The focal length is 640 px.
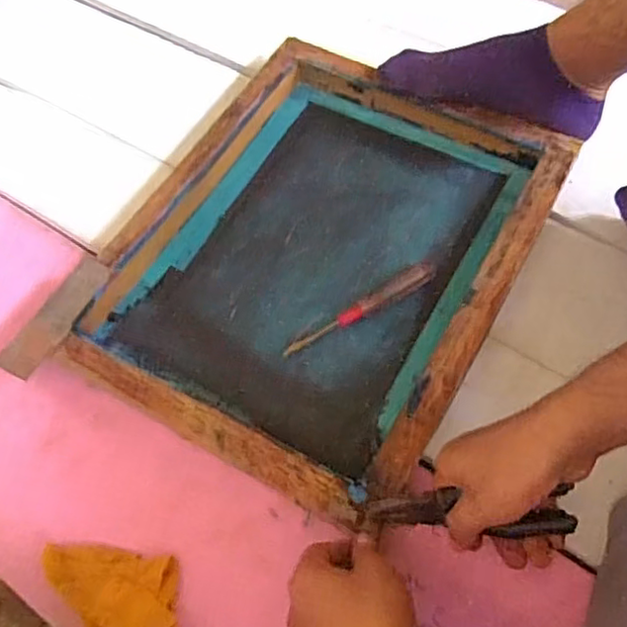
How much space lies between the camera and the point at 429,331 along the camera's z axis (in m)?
0.601

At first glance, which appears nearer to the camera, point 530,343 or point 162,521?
point 162,521

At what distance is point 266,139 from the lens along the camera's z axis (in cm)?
70.5

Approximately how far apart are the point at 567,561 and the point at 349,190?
0.408 metres

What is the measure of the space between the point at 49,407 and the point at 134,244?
175mm

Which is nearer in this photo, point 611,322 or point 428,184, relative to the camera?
point 611,322

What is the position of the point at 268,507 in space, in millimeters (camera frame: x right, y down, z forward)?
(-37, 161, 532)

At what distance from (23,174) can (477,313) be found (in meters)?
0.508

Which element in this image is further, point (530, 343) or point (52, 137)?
point (52, 137)

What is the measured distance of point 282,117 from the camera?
71.1 centimetres

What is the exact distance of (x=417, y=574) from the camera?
0.515 metres

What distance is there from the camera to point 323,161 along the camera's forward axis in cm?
70.0

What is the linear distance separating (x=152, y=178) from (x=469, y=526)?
478 millimetres

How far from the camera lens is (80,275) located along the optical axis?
592 mm

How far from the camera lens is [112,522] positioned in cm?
52.5

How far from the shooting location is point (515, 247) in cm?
60.3

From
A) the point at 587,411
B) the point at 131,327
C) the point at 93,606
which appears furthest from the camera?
the point at 131,327

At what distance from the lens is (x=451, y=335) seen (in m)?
0.565

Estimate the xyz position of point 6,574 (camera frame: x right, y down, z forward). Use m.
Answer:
(-0.243, 0.206, 0.510)

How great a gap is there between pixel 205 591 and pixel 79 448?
0.166 meters

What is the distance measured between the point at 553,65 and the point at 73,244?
521mm

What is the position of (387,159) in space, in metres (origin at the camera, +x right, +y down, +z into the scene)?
(0.080, -0.168, 0.702)

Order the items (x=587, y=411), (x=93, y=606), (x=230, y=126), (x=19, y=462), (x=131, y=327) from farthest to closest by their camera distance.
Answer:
(x=230, y=126), (x=131, y=327), (x=19, y=462), (x=93, y=606), (x=587, y=411)
